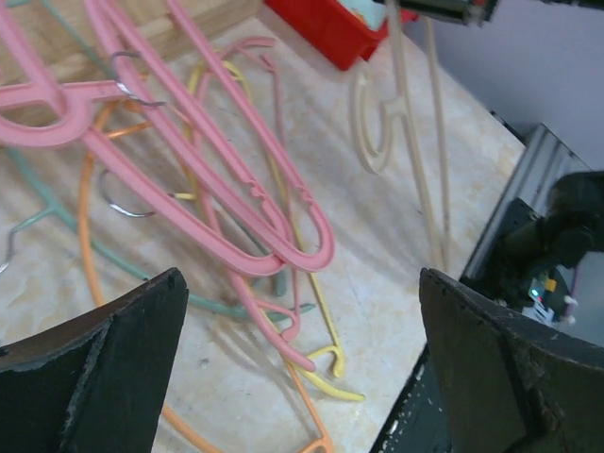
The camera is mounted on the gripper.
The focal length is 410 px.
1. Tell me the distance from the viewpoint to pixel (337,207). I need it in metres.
Around 0.467 m.
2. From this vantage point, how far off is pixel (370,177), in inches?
Around 19.9 in.
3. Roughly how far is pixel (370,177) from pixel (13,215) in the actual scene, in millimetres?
Around 370 mm.
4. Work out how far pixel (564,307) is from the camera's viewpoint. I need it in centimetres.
Around 53.6 cm.
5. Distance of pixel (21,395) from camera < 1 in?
Nope.
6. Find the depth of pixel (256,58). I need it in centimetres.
Around 51.5 cm.
